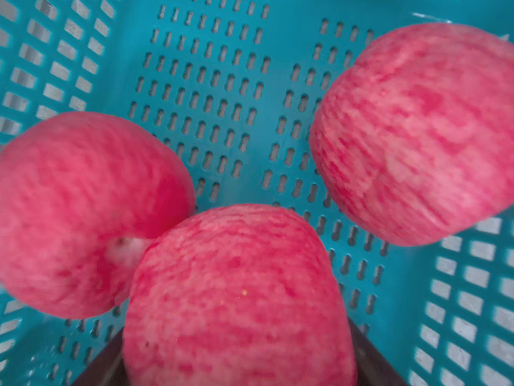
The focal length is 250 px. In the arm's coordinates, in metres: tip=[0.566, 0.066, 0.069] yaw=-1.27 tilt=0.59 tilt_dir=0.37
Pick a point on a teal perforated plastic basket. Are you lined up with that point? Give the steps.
Teal perforated plastic basket: at (199, 35)
Going straight down, the gripper lands at: (244, 314)
Gap right in the image ≈ -0.029 m
Gap up in the image ≈ 0.134 m
Image right, in the arm's axes = (cos(yaw), sin(yaw)) = (cos(-1.27), sin(-1.27)) = (0.296, -0.955)
Image up, in the arm's axes = (-sin(yaw), cos(yaw)) = (0.955, 0.296)
Move = gap right × image right + gap up × image up = -0.029 × (0.296, -0.955) + 0.134 × (0.955, 0.296) = (0.119, 0.067) m
Goal = tip + move = (0.566, 0.066) + (0.119, 0.067) = (0.685, 0.133) m
Distance to move = √(0.119² + 0.067²) = 0.137 m
Lined up (within 0.02 m)? 0.137 ≥ 0.02, so no
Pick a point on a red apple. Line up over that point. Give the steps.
Red apple: at (443, 126)
Going straight down, the gripper lands at: (244, 314)
Gap right in the image ≈ 0.057 m
Gap up in the image ≈ 0.059 m
Image right, in the arm's axes = (cos(yaw), sin(yaw)) = (cos(-1.27), sin(-1.27)) = (0.296, -0.955)
Image up, in the arm's axes = (-sin(yaw), cos(yaw)) = (0.955, 0.296)
Move = gap right × image right + gap up × image up = 0.057 × (0.296, -0.955) + 0.059 × (0.955, 0.296) = (0.073, -0.037) m
Goal = tip + move = (0.566, 0.066) + (0.073, -0.037) = (0.639, 0.029) m
Distance to move = √(0.073² + (-0.037)²) = 0.082 m
Lined up before moving (within 0.02 m)? 0.082 ≥ 0.02, so no
